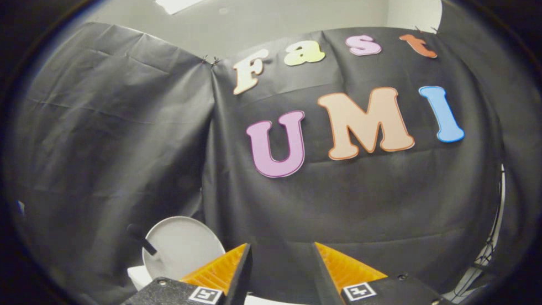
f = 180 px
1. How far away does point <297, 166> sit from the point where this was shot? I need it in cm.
68.2 cm.
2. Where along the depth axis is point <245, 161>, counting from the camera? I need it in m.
0.808 m.
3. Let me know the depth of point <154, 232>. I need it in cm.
38.6 cm.
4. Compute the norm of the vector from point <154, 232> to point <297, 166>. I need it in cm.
57.7 cm.
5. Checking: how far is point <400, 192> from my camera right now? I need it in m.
0.472 m.
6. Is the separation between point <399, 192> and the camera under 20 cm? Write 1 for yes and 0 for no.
0
